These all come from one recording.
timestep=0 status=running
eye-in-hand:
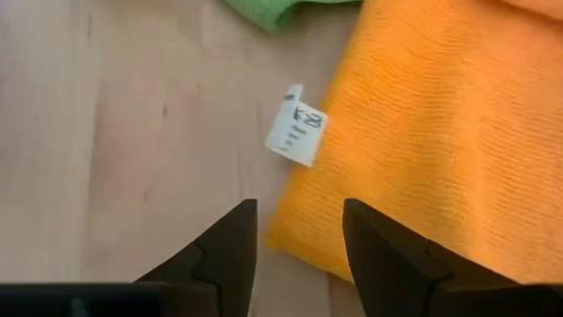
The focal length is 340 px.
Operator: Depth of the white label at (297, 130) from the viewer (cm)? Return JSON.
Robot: {"answer_cm": 12.1}
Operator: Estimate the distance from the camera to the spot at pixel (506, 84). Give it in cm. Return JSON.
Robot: {"answer_cm": 12.8}
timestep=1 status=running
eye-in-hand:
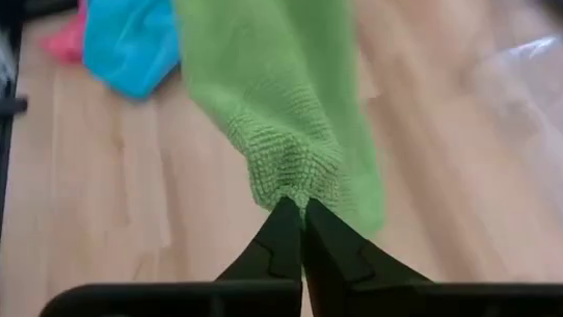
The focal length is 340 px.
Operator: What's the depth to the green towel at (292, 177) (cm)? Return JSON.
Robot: {"answer_cm": 12.7}
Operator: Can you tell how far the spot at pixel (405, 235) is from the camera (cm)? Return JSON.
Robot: {"answer_cm": 34.0}
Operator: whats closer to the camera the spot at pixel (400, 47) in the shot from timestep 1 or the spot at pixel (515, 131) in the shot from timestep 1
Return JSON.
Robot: {"answer": "spot at pixel (515, 131) in the shot from timestep 1"}
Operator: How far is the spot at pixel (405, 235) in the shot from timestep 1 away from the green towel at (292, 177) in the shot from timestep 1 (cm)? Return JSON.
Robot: {"answer_cm": 25.4}
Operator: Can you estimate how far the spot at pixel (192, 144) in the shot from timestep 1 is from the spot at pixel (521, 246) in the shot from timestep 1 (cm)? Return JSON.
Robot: {"answer_cm": 36.0}
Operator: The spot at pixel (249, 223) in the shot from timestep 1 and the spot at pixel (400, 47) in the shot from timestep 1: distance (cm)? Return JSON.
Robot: {"answer_cm": 29.7}
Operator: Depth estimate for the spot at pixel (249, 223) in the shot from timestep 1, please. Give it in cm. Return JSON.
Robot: {"answer_cm": 35.7}
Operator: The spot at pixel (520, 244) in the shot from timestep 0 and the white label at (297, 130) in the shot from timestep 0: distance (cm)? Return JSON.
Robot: {"answer_cm": 8.6}
